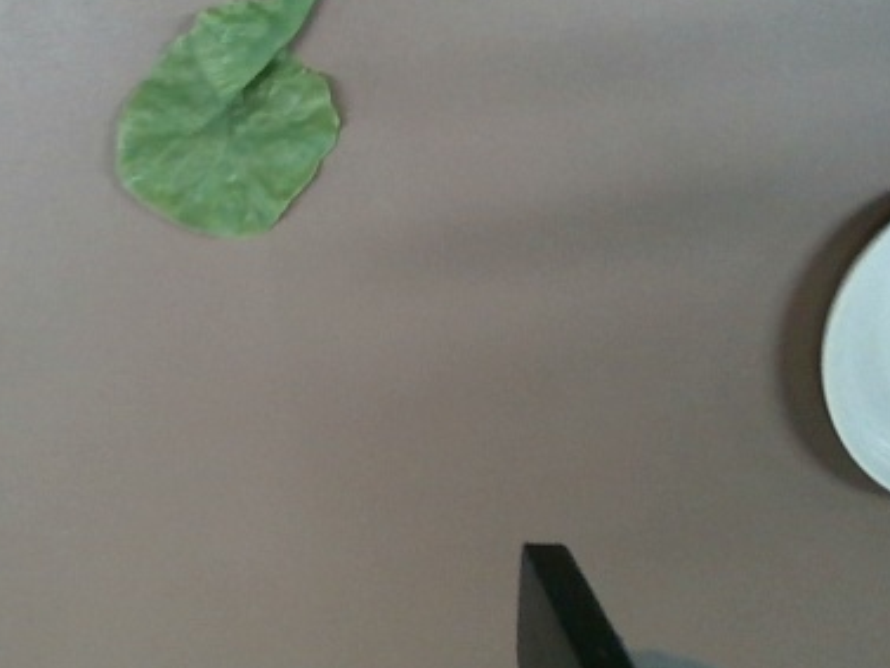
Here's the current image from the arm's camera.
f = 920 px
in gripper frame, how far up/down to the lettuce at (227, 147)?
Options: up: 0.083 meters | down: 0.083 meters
up: 0.083 meters

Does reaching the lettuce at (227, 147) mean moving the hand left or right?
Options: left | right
left

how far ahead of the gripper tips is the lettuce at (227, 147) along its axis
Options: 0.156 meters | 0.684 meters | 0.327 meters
0.327 meters

